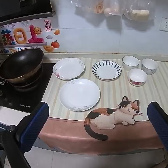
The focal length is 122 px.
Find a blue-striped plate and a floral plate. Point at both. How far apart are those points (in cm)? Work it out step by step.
Blue-striped plate: at (106, 69), depth ≈ 77.6 cm
Floral plate: at (69, 68), depth ≈ 78.8 cm
Offset across the image ≈ 24.6 cm
Depth offset = 78.8 - 77.6 = 1.2 cm
Straight-line distance = sqrt(offset across the image^2 + depth offset^2) = sqrt(24.6^2 + 1.2^2) = 24.6 cm
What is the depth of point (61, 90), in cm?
61.7
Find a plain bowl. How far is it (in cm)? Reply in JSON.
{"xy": [131, 61], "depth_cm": 78.0}
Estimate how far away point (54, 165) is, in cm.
85.3
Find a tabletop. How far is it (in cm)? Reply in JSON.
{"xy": [165, 91], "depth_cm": 64.5}
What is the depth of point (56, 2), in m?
0.612
